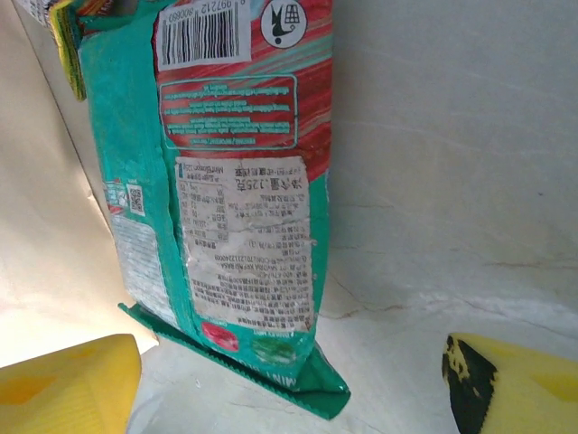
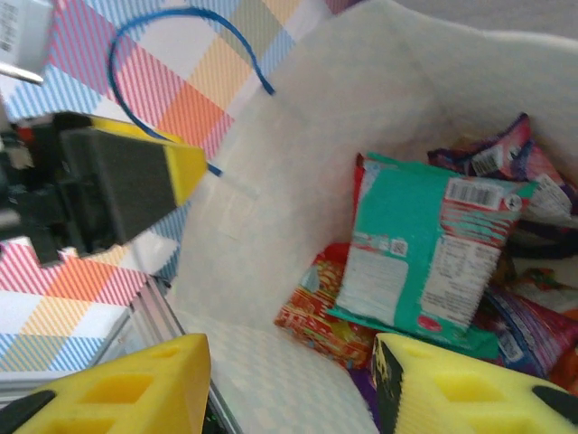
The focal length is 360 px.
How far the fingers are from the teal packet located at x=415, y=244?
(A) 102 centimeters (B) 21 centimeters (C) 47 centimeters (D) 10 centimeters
B
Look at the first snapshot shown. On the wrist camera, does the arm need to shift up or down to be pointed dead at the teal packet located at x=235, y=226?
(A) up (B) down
A
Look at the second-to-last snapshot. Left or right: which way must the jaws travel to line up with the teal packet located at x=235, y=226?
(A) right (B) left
B
